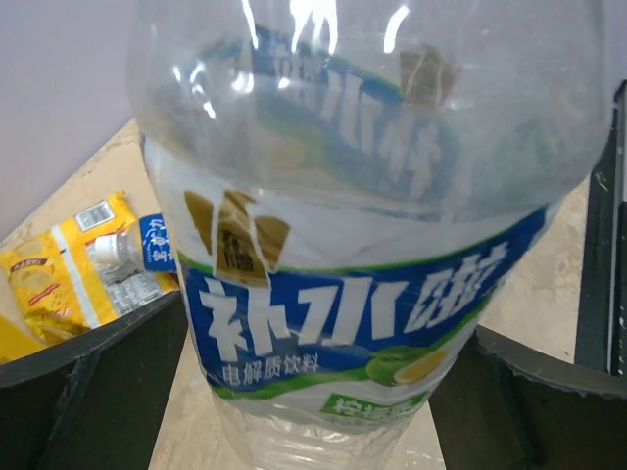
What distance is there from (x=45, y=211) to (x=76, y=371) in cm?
57.7

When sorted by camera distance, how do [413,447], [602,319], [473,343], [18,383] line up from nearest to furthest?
[18,383] → [473,343] → [413,447] → [602,319]

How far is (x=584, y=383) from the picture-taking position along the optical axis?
68 mm

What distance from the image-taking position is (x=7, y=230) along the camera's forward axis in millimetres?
520

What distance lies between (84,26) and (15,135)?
18.1cm

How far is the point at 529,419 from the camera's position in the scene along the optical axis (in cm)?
7.2

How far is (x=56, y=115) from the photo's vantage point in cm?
53.6

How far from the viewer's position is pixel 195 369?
1.313 ft

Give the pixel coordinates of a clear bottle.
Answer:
[362,295]

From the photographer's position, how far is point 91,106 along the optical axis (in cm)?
57.9

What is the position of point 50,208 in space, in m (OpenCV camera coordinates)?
(-0.387, -0.043, 0.543)

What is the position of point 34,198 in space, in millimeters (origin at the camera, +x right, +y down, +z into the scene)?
(-409, -57, 542)

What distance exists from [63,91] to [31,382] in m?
0.608

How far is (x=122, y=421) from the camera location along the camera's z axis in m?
0.096

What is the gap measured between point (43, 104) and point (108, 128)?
10.7cm

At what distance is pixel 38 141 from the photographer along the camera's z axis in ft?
1.719

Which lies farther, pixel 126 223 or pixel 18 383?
pixel 126 223

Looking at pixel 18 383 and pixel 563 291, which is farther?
pixel 563 291
